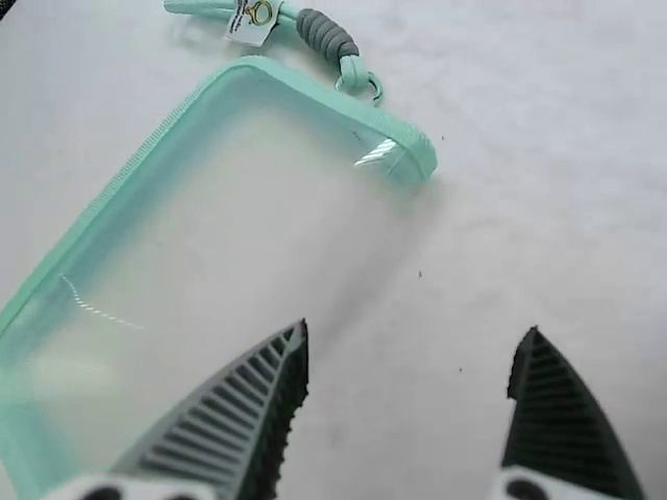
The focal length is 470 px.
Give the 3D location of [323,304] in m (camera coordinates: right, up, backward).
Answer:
(-0.004, -0.022, -0.201)

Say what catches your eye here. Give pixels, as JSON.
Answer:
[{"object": "clear pouch", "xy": [412, 156]}]

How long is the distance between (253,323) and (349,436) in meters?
0.063

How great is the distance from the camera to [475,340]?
176 mm

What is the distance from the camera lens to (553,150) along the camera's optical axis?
0.191 m

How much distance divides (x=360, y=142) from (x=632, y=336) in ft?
0.433

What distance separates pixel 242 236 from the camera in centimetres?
22.2

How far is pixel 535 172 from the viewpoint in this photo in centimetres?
19.0

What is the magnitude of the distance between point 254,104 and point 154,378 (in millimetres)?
140

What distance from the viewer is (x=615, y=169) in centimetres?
18.1

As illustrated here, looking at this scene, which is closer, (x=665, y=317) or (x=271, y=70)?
(x=665, y=317)

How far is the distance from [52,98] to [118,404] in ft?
0.655

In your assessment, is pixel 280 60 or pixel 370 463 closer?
pixel 370 463

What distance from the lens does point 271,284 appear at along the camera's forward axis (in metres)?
0.210

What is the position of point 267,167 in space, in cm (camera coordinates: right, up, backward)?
(-3.2, 4.2, -22.8)

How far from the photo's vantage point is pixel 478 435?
167 mm

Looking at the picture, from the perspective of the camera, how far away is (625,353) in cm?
16.1
